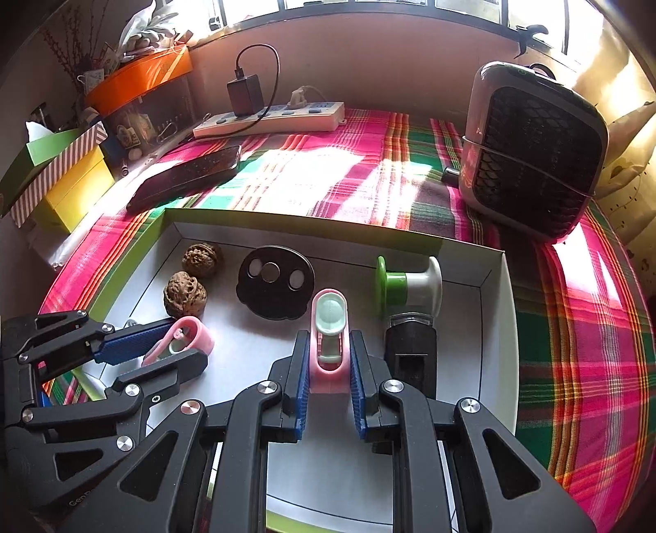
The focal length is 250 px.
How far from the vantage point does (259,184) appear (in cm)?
22.9

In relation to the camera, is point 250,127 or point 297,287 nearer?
point 297,287

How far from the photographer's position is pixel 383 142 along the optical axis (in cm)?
27.3

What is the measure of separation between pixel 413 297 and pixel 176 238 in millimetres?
187

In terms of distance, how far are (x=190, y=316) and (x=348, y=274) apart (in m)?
0.097

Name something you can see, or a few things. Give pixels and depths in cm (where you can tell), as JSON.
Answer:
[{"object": "black block", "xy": [411, 352], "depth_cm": 10.0}, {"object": "small heater", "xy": [533, 151]}, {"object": "green-and-white spool", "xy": [408, 287], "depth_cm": 11.7}]

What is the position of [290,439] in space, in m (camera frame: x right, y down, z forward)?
(-0.011, 0.051, 0.065)

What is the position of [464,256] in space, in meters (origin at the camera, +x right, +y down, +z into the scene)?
(0.077, -0.010, 0.125)

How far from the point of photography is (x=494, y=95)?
0.105m

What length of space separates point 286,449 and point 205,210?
156mm

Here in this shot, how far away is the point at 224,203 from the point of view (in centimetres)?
21.7

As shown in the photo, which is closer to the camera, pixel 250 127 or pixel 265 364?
pixel 265 364

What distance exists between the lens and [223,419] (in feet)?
0.215

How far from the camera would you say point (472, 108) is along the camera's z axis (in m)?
0.131

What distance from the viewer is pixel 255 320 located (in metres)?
0.141

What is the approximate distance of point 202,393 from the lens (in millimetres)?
116

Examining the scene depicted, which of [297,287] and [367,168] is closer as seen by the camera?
[297,287]

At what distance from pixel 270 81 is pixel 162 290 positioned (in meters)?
0.461
